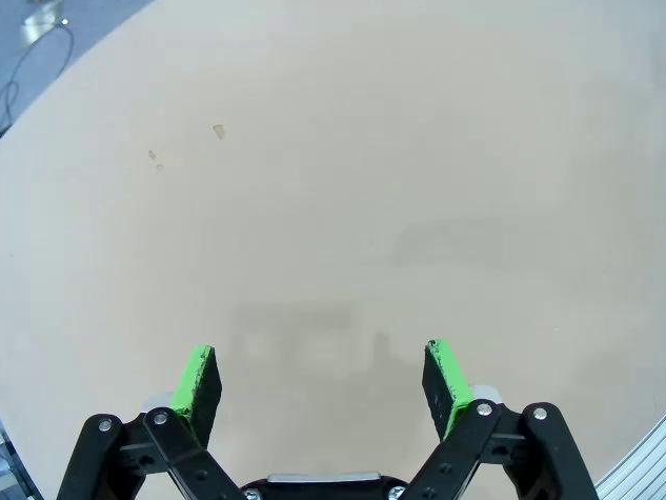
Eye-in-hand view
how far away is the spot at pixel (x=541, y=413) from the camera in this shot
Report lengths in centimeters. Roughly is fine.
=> 9 centimeters
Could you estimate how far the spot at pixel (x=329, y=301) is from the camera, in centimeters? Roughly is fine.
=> 25 centimeters
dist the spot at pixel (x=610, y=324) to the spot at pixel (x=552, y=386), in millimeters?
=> 68 millimeters
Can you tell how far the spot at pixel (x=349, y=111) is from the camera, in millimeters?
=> 263 millimeters
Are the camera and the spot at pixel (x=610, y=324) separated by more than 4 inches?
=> Yes
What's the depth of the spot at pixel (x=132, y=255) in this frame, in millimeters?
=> 262 millimeters
